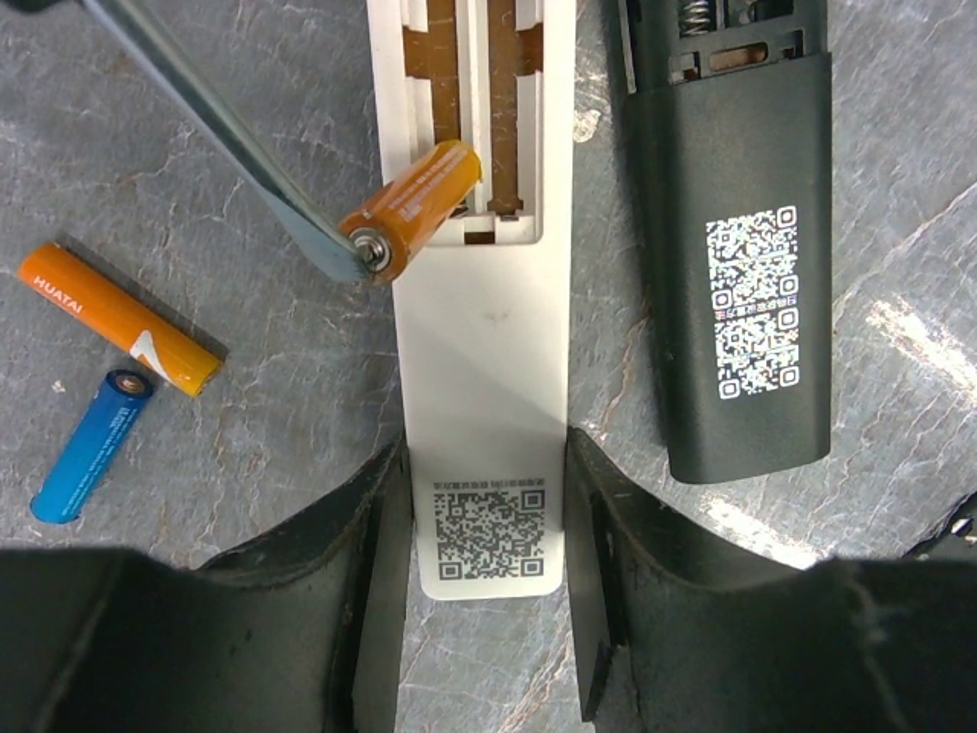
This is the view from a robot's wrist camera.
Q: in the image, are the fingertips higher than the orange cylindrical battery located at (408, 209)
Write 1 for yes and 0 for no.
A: 0
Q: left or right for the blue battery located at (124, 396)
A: left
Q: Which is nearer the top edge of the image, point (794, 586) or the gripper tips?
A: the gripper tips
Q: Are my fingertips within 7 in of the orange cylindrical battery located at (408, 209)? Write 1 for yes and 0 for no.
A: 1
